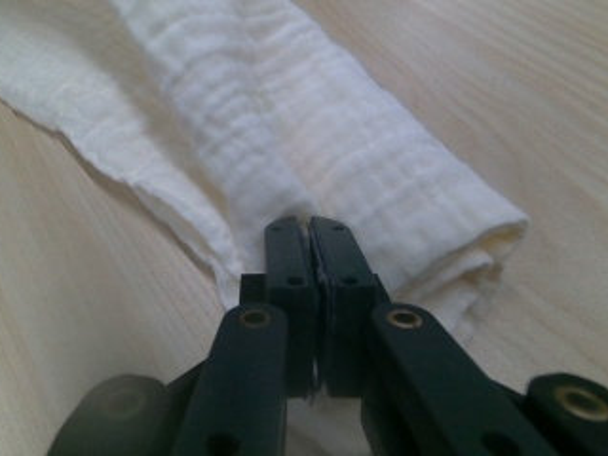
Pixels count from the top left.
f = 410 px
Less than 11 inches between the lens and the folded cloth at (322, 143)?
Yes.
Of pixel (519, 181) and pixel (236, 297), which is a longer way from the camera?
Pixel (519, 181).
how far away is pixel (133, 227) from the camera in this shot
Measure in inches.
4.8 inches.
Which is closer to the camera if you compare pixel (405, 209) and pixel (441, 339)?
Pixel (441, 339).
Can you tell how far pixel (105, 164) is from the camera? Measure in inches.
5.1 inches.
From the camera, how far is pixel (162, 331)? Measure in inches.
4.4 inches.
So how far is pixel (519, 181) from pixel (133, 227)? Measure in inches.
4.6 inches.
